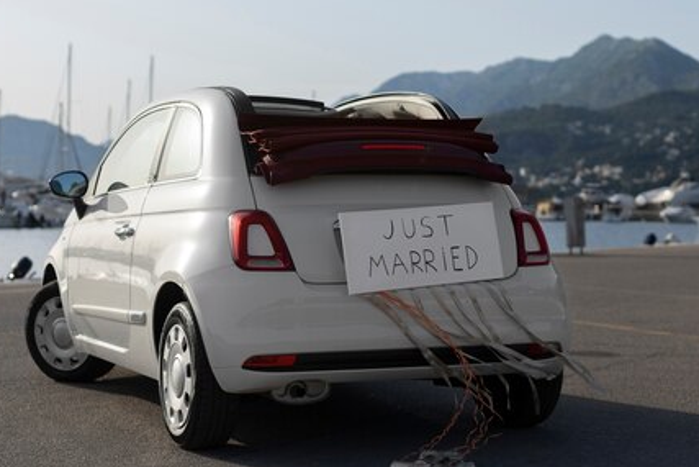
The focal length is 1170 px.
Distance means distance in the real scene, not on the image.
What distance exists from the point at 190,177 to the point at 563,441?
7.47 feet

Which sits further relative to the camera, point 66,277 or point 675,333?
point 675,333

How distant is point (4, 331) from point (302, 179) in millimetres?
6267

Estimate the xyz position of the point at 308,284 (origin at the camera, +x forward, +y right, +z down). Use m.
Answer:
(5.24, -0.18, 0.23)

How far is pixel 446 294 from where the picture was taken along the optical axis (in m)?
5.45

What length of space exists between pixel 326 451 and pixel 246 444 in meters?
0.43

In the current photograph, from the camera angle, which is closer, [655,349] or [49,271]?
[49,271]

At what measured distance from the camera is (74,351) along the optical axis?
779 cm

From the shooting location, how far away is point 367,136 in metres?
5.57

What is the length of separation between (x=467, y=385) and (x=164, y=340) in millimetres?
1483

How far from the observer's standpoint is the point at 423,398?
7.19 metres

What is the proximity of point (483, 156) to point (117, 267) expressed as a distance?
7.06ft

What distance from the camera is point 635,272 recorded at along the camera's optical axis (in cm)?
2130

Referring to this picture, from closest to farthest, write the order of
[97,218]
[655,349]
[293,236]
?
1. [293,236]
2. [97,218]
3. [655,349]

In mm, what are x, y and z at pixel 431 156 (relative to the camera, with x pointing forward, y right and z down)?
(5585, 389, -366)

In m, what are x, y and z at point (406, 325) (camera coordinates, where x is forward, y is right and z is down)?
(5.32, 0.26, 0.41)

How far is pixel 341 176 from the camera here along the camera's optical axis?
5493mm

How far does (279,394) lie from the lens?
5.29m

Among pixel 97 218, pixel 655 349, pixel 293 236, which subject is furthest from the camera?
pixel 655 349

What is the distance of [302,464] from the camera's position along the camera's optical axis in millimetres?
5346

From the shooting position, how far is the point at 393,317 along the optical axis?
5294 millimetres

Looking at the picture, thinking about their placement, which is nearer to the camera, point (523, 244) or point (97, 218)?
point (523, 244)

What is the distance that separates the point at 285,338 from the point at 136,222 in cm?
154
